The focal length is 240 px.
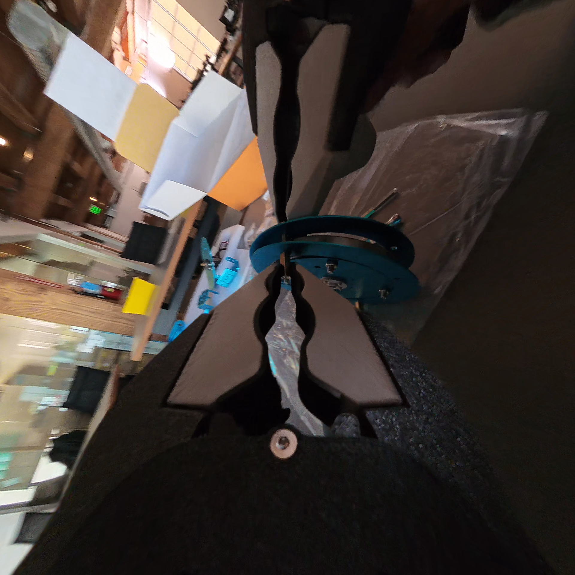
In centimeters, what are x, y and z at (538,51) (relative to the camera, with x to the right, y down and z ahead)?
(18.2, -17.2, 17.5)

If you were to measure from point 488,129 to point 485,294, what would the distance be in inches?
5.19

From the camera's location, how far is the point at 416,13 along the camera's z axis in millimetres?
98

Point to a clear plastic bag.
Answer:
(451,171)

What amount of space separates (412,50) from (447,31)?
0.04 m

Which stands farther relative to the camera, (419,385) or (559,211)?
(559,211)

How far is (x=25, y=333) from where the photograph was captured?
335.4 cm

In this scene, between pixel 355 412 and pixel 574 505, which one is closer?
pixel 355 412

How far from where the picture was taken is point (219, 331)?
85 mm

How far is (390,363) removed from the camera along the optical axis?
0.244 ft

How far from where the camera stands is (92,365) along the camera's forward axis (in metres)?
3.71

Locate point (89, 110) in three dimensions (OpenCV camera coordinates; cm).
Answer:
(-78.3, -69.7, 95.2)

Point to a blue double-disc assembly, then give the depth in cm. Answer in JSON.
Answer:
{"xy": [358, 264], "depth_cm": 14.0}

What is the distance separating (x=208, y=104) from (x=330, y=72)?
2.606ft

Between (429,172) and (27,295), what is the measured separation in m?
2.85

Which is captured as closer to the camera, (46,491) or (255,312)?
(255,312)

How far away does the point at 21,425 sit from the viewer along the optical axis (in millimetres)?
3448

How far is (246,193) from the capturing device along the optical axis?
0.52 m

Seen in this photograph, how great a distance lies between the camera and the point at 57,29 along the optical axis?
2996 millimetres
